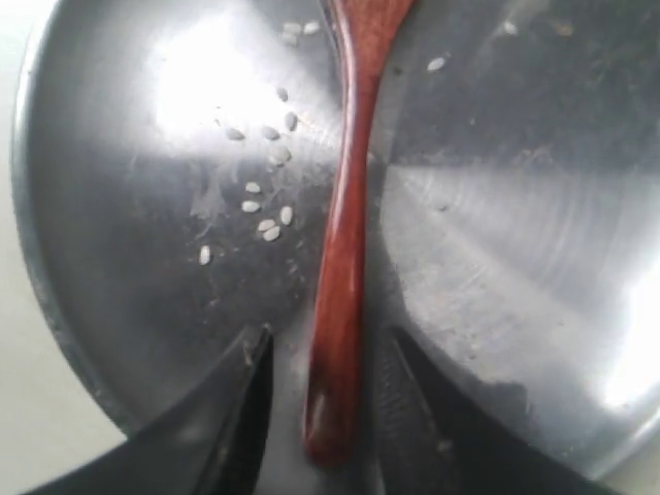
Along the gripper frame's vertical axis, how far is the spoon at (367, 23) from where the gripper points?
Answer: up 7.5 centimetres
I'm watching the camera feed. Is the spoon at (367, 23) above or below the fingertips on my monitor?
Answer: above
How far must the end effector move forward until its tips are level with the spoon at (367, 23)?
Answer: around 4.9 centimetres
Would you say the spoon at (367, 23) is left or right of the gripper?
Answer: right
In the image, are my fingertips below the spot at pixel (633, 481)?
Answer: no
